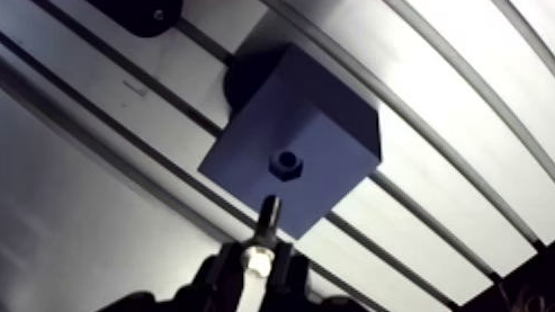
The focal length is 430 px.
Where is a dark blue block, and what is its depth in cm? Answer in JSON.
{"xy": [302, 117], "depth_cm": 21.8}
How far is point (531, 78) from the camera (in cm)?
26.1
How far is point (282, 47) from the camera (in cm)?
26.2
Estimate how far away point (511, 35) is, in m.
0.245
